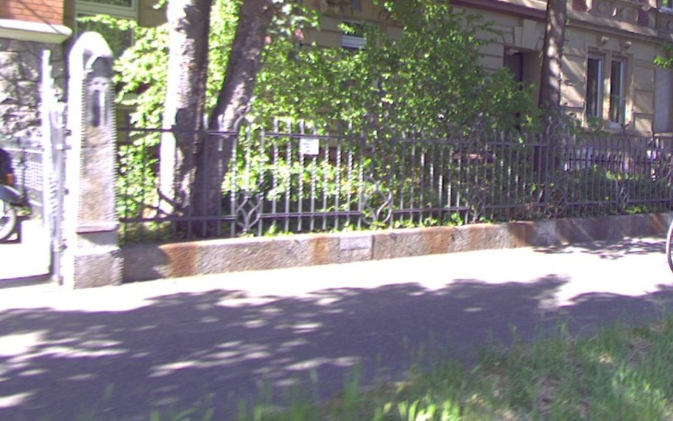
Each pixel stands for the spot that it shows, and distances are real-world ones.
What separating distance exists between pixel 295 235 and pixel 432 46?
15.0ft

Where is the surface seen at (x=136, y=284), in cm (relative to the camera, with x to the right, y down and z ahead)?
(-158, 56, 615)

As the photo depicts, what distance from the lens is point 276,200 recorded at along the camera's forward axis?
7.53m

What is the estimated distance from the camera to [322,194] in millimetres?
8042

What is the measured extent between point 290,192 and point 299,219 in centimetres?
55

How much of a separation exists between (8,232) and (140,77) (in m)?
2.18

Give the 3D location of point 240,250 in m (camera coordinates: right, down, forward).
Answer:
(-0.85, 0.35, 6.85)

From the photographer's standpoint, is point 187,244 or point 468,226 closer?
point 187,244

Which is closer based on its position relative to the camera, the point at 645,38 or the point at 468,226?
the point at 468,226

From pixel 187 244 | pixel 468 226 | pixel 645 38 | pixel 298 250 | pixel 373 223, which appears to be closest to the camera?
pixel 187 244

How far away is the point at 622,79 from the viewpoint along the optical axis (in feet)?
63.4

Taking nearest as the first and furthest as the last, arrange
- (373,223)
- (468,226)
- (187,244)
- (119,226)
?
(119,226) → (187,244) → (373,223) → (468,226)

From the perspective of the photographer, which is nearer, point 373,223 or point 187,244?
point 187,244

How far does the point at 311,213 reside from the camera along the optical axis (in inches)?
297

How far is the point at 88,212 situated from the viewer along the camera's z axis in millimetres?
6067

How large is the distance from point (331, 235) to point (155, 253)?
175 cm

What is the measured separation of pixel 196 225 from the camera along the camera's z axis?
22.7 feet

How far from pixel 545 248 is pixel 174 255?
175 inches

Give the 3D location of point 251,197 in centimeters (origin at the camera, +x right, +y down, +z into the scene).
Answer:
(-81, -13, 734)

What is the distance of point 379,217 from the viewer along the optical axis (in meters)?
8.06

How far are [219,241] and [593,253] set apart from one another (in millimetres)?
4381

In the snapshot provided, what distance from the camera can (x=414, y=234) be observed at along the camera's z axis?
26.1 feet

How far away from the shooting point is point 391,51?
1184 centimetres
